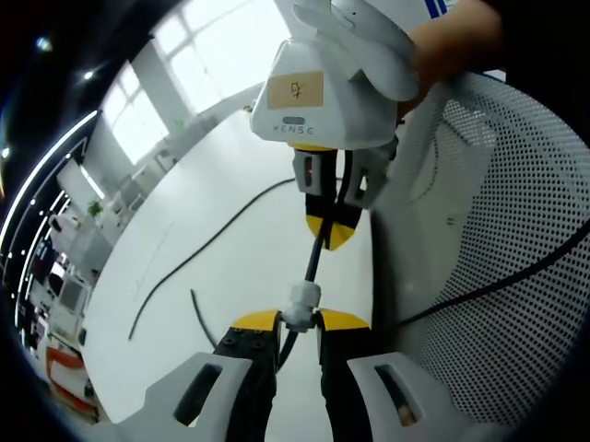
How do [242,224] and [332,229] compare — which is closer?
[332,229]

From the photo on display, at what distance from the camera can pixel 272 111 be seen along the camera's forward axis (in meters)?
0.069

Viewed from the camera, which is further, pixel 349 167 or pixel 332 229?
pixel 332 229

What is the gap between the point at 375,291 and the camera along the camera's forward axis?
0.218 m

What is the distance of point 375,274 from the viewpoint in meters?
0.233

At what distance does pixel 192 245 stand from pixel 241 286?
0.207 m

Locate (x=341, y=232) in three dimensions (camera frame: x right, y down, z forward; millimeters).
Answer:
(39, 9, 171)

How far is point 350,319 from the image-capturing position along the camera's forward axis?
90 millimetres

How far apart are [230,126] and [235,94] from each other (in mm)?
1202

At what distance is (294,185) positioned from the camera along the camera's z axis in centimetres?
41.6

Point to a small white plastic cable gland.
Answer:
(302, 301)

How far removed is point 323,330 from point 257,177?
0.467m

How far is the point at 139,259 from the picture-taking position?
1.570 ft

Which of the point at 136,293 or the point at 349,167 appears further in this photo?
the point at 136,293

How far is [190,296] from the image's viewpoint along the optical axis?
30.7 cm

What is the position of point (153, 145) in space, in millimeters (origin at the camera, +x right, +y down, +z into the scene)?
(-2451, -1322, 2452)

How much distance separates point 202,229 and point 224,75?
7.852 feet

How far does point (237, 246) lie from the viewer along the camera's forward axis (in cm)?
35.3
